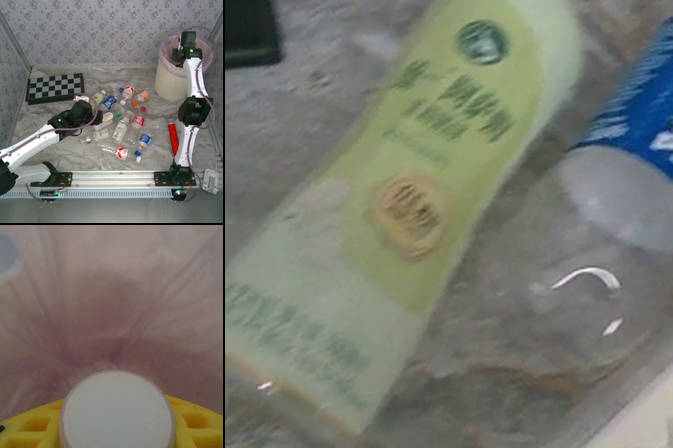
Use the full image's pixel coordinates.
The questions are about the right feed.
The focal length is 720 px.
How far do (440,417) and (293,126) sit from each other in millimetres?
133

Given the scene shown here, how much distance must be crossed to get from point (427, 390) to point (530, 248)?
69 millimetres

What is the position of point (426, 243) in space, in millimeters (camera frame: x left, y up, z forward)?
(7, -6, 227)

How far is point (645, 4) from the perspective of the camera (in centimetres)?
34.5

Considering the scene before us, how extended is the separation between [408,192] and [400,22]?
0.129m

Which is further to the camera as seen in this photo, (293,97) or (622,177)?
(293,97)

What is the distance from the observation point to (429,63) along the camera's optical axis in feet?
0.823

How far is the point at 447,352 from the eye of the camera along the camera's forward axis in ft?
0.879

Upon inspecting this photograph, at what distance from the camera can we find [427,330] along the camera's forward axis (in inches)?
10.68

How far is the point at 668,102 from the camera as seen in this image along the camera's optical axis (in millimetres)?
251

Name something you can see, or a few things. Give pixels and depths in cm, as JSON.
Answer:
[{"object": "pale green bottle", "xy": [393, 208], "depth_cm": 22.4}]

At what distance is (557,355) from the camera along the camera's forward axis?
270 millimetres

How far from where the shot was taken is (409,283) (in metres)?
0.221

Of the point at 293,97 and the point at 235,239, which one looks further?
the point at 293,97

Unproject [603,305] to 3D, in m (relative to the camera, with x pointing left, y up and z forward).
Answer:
(-0.049, -0.026, 0.224)

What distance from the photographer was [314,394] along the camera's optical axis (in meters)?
0.200

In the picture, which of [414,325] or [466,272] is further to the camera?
[466,272]
